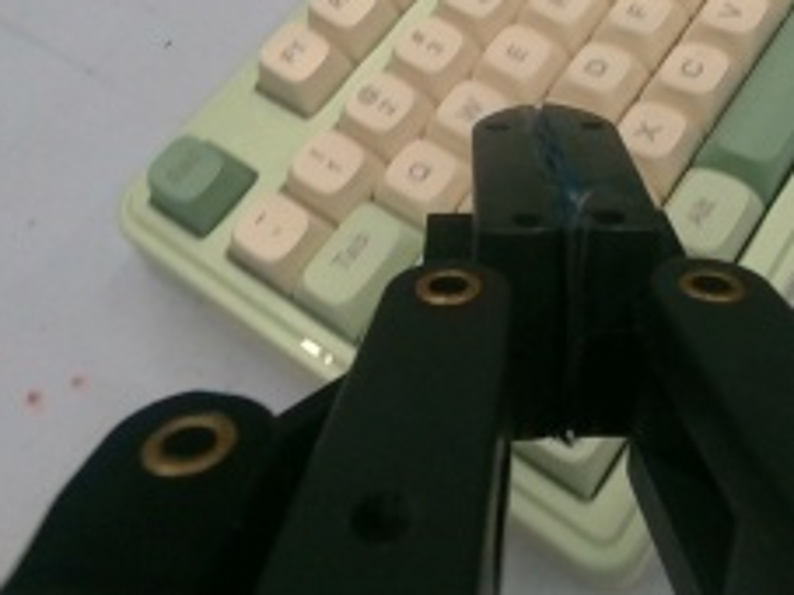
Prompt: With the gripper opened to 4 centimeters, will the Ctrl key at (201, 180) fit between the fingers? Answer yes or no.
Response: Yes

